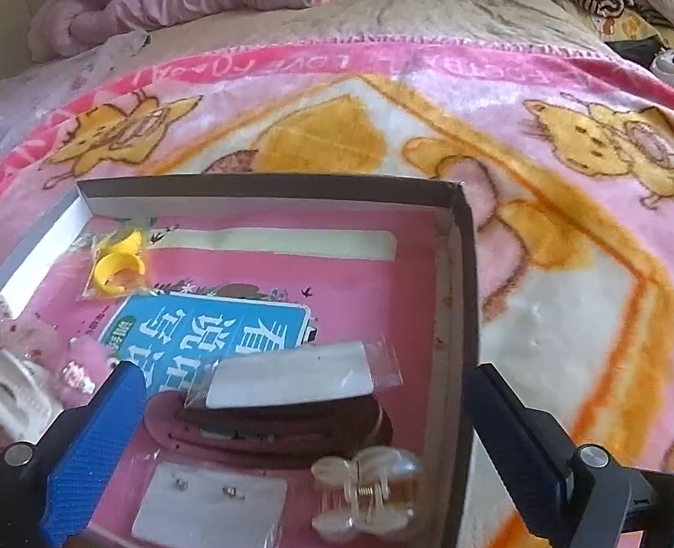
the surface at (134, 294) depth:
0.25 m
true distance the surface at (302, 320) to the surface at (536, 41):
0.68 m
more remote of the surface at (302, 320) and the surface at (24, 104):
the surface at (24, 104)
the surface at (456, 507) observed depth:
0.12 m
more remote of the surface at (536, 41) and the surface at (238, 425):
the surface at (536, 41)
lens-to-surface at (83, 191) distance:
0.30 m
